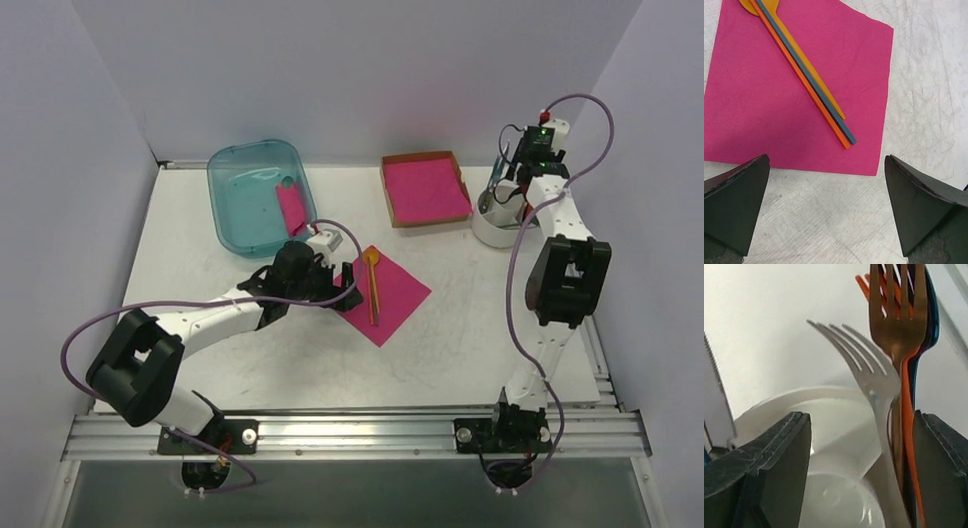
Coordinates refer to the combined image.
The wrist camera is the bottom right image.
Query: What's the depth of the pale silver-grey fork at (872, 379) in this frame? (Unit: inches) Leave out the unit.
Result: 7.1
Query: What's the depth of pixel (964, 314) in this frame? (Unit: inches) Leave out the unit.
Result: 12.8
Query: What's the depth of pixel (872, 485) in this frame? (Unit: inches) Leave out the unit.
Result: 8.2
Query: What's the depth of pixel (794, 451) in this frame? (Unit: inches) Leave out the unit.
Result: 4.7
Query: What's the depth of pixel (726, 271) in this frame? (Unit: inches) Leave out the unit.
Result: 12.5
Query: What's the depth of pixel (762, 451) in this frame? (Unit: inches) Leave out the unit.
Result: 4.0
